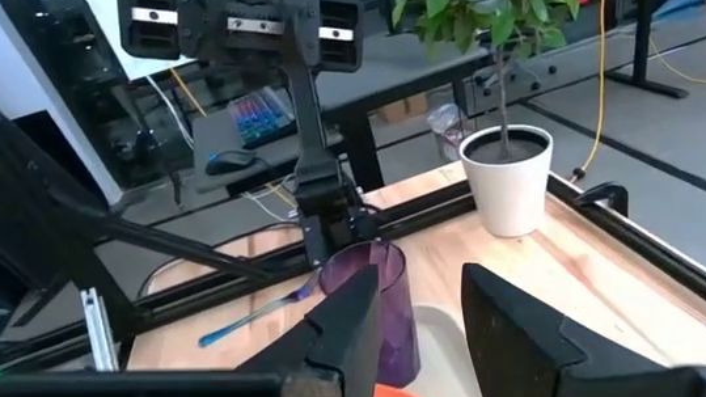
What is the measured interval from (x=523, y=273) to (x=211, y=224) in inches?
104.04

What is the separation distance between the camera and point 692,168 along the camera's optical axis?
6.671 feet

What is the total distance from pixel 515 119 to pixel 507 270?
276.3 cm

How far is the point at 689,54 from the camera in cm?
327.8

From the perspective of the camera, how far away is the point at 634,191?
6.635 feet

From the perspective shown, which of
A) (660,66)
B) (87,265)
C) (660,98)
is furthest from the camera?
(660,66)

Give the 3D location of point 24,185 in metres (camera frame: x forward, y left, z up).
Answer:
(0.563, 0.415, 0.016)

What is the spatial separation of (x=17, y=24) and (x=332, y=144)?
302.3cm

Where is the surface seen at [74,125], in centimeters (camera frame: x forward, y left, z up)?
(326.5, 204.8, 53.8)

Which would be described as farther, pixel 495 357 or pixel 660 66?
pixel 660 66

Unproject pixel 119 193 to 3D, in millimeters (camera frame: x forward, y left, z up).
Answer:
(3605, 1903, 40)

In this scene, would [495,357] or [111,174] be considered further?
[111,174]

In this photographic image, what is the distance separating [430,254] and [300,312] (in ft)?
0.722

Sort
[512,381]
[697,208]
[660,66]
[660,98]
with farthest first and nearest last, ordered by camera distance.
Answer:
[660,66] → [660,98] → [697,208] → [512,381]

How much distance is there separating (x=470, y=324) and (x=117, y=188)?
3988 mm

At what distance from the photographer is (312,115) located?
0.629m

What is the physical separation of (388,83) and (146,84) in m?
2.892

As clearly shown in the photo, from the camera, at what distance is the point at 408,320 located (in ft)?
1.491

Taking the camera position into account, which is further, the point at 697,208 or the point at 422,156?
the point at 422,156

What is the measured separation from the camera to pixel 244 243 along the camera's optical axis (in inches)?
33.59

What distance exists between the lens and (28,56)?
2.971 metres

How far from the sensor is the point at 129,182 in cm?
371.6

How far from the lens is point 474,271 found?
0.097 m
